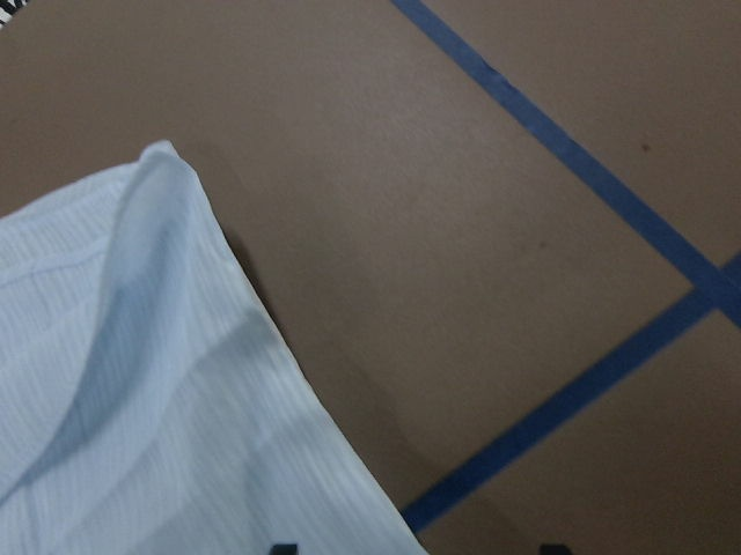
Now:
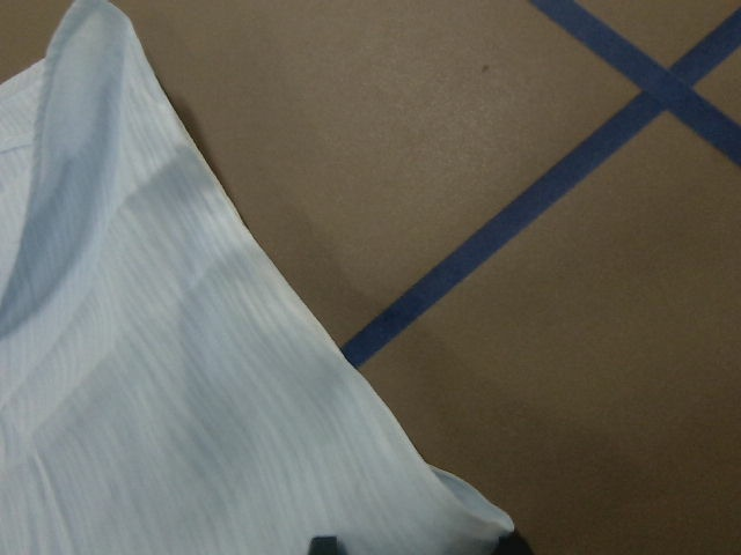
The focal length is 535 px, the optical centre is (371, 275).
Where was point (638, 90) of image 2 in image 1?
[690, 286]
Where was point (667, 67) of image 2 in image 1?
[718, 266]
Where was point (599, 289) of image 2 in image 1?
[656, 481]
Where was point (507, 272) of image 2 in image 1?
[566, 453]
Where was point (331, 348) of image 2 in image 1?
[393, 516]
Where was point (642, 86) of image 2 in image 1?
[694, 281]
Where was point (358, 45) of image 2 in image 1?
[415, 203]
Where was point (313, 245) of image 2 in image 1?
[372, 404]
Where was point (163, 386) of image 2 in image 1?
[221, 539]
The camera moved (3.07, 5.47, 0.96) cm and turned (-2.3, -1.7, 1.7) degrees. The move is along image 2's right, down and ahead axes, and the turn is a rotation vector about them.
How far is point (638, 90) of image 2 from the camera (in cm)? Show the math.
Same point in image 1: (690, 286)
Lens distortion: small
With the camera's turn undone = (690, 286) rotated by (2.3, 1.7, -1.7) degrees = (712, 255)
Shift in y = 255 − 90 = 165 px
Pixels from centre = 255 − 275 = -20 px
Depth = (focal length × move down − pixels from centre × move ahead) ÷ shift = (535 × 5.47 − (-20) × 0.96) ÷ 165 = (2926.45 − (-19.2)) ÷ 165 = 2945.65 ÷ 165 = 17.9 cm
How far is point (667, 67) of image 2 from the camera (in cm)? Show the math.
Same point in image 1: (718, 266)
Lens distortion: small
With the camera's turn undone = (718, 266) rotated by (2.3, 1.7, -1.7) degrees = (741, 233)
Shift in y = 233 − 67 = 166 px
Pixels from centre = 233 − 275 = -42 px
Depth = (focal length × move down − pixels from centre × move ahead) ÷ shift = (535 × 5.47 − (-42) × 0.96) ÷ 166 = (2926.45 − (-40.32)) ÷ 166 = 2966.77 ÷ 166 = 17.9 cm
